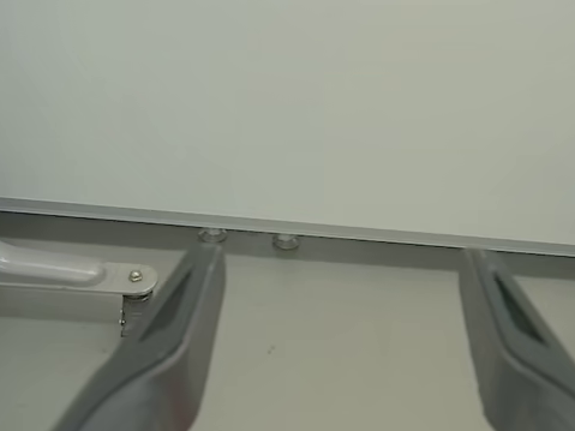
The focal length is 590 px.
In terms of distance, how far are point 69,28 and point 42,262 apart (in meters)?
0.26

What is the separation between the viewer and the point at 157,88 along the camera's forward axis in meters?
0.72

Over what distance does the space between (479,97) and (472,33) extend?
7.8 cm

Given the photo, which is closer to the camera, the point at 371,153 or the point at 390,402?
the point at 390,402

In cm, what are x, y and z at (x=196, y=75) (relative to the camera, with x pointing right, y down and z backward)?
(-10.3, -15.9, -70.9)

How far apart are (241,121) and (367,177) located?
0.17 meters

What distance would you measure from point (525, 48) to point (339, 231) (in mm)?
322

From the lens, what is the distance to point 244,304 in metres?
0.69

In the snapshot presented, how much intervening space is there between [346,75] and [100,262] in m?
0.35

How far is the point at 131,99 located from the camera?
2.389ft

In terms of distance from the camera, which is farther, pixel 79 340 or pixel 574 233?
pixel 574 233

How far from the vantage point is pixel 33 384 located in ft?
1.86

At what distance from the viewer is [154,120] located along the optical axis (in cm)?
74.3

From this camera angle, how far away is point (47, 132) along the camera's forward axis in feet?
2.48

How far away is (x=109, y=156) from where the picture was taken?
30.36 inches

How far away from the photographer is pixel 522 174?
757 millimetres

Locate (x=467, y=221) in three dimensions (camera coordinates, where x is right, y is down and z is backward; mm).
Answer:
(246, 9, -800)

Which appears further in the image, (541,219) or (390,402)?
(541,219)

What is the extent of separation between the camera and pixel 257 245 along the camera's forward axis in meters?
0.80

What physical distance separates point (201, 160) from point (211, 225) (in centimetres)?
9.1

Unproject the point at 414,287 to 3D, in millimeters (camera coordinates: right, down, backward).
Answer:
(166, 94, -760)
